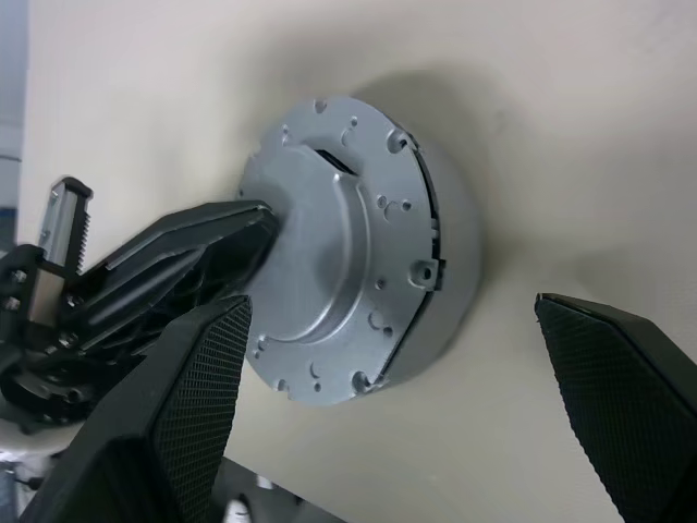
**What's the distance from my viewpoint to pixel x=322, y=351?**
approx. 128mm

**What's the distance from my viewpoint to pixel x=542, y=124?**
approx. 119mm

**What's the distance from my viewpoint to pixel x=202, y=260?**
approx. 120mm

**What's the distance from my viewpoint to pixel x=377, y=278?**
approx. 116mm

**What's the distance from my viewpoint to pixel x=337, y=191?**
approx. 119mm

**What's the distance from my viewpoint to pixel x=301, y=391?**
approx. 133mm

